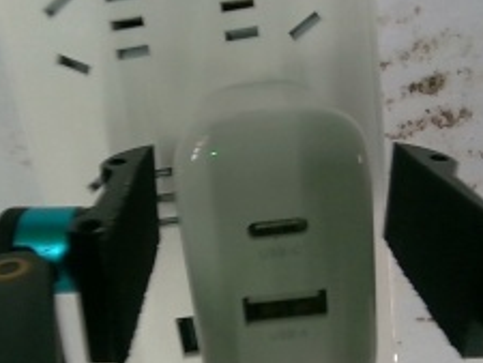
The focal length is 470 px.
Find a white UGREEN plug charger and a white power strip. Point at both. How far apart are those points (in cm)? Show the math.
White UGREEN plug charger: at (269, 164), depth: about 8.2 cm
White power strip: at (149, 16), depth: about 10.5 cm
Difference across the image: about 4.2 cm
Depth difference = 10.5 - 8.2 = 2.3 cm
Straight-line distance = sqrt(difference across the image^2 + depth difference^2) = sqrt(4.2^2 + 2.3^2) = 4.8 cm
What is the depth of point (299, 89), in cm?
10.5
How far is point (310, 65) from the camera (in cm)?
10.7
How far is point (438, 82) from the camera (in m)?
0.14
